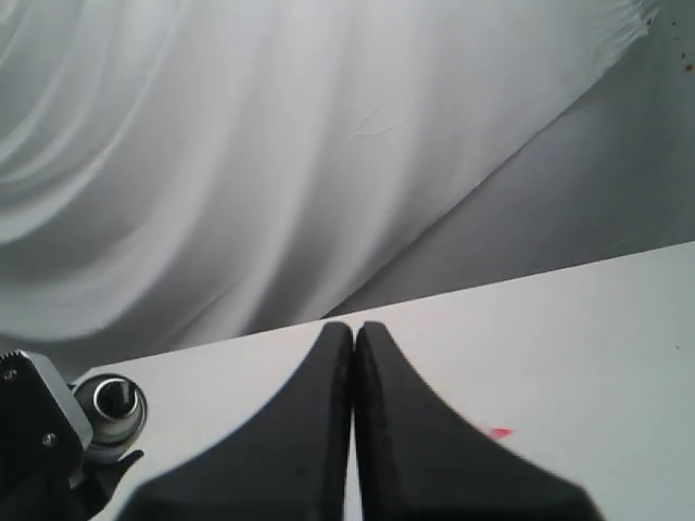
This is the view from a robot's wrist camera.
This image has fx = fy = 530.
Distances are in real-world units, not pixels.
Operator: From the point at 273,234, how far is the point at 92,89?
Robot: ~477mm
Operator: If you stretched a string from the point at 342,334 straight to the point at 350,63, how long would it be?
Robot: ~866mm
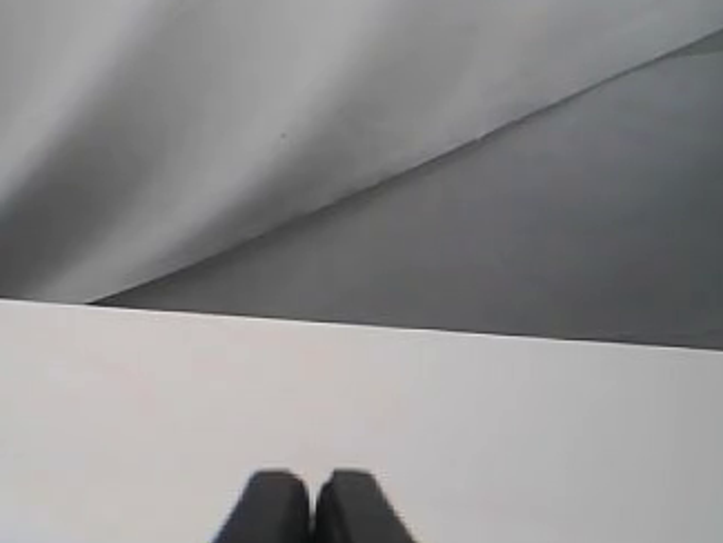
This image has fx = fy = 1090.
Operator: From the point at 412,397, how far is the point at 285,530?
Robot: ~542mm
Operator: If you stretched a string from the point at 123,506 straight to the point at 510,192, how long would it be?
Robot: ~521mm
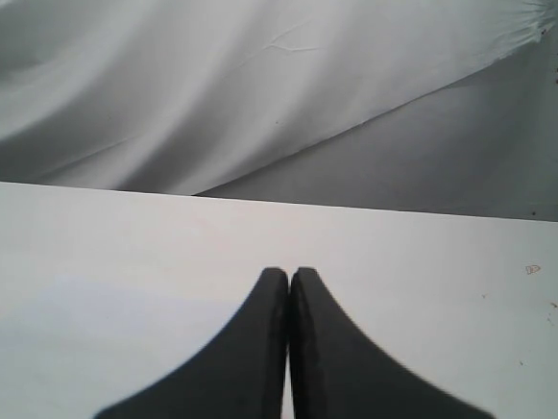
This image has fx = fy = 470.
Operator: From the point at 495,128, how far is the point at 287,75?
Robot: ~400mm
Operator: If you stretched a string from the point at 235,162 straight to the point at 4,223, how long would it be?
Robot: ~469mm
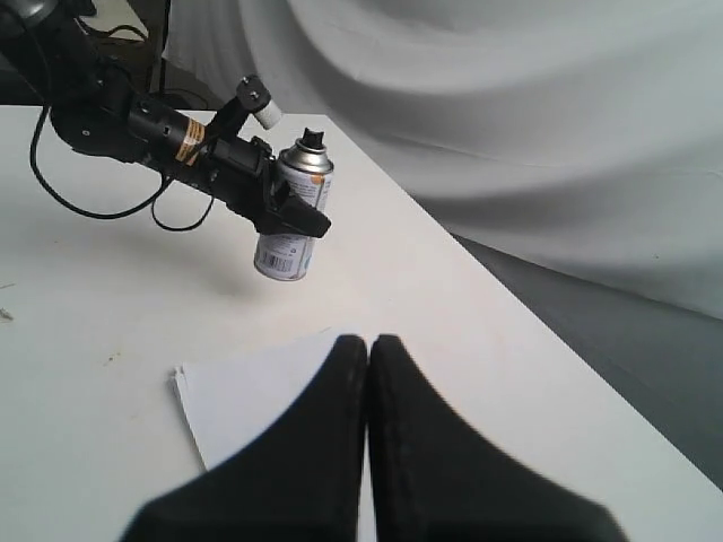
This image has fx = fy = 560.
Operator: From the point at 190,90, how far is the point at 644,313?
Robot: ~1924mm
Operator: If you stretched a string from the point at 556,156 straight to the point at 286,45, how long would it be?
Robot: ~953mm
